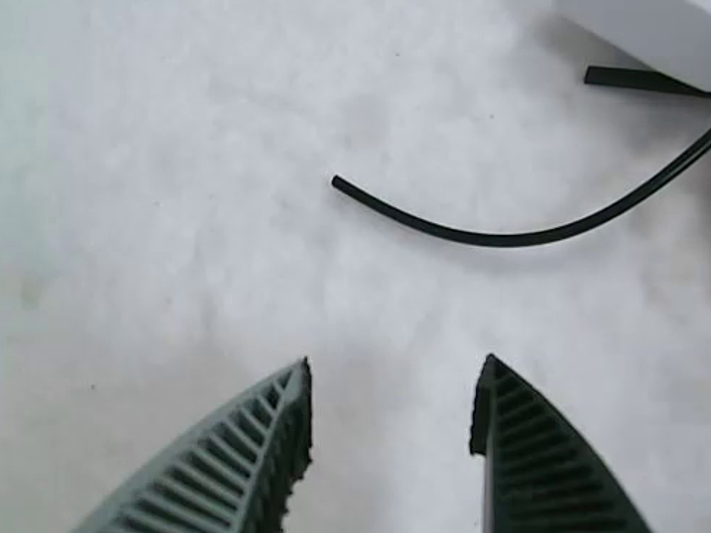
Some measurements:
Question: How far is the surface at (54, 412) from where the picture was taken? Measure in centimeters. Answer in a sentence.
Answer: The distance between the lens and the surface at (54, 412) is 17.3 cm.

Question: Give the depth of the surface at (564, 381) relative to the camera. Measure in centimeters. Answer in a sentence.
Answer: In camera coordinates, the surface at (564, 381) has a depth of 15.6 cm.

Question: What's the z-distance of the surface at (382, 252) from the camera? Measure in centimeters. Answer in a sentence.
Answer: The surface at (382, 252) has a depth from the camera of 17.4 cm.

